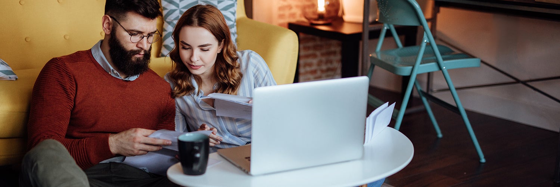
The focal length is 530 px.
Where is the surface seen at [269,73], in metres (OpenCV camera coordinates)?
(-0.04, -0.07, 1.90)

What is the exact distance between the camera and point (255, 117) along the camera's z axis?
104 centimetres

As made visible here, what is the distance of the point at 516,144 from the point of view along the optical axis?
2.70m

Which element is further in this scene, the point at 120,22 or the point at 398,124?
the point at 398,124

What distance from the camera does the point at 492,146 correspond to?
8.79ft

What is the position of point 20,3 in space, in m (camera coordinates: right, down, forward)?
(-1.24, -0.43, 2.55)

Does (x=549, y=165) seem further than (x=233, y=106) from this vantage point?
Yes

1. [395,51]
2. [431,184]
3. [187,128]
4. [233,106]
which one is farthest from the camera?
[395,51]

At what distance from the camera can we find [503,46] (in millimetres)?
3129

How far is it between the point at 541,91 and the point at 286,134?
7.41 ft

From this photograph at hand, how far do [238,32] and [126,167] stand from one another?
1.57m

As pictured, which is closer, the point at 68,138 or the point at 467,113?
the point at 68,138

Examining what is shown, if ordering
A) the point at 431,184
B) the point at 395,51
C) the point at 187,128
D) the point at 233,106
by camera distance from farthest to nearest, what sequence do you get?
the point at 395,51
the point at 431,184
the point at 187,128
the point at 233,106

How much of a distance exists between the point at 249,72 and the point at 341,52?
2287mm

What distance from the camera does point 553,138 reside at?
2.79 metres

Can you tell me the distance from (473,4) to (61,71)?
2130mm

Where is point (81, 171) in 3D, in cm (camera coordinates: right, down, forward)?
(-42, 17, 114)

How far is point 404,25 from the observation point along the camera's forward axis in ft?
11.7

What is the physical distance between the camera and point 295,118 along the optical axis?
108 cm

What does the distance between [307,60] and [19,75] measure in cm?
204

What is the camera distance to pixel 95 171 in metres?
1.47

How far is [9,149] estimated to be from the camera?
2.04 m

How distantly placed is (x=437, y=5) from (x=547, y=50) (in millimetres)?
672
